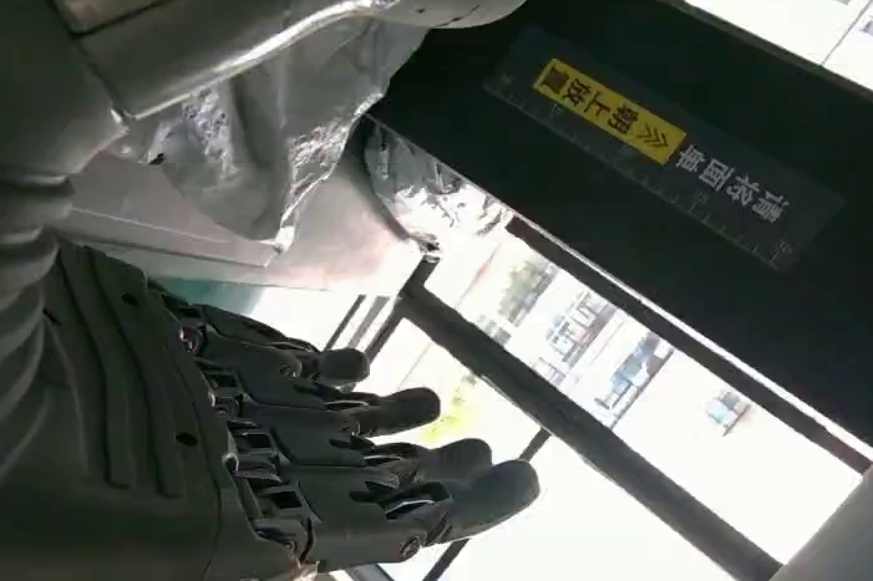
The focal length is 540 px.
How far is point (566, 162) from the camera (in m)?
0.321
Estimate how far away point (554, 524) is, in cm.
282.9
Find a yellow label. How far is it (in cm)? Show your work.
Position in the image: (564, 83)
Opposite edges: (543, 72), (675, 149)
Apparent size = √((675 − 543)² + (149 − 72)²) = 153 px
Physical size ≈ 9.1 cm
Distance from the camera = focal length × physical size / apparent size = 540 × 9.1 / 153 = 32.1 cm
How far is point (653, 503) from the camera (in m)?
2.667
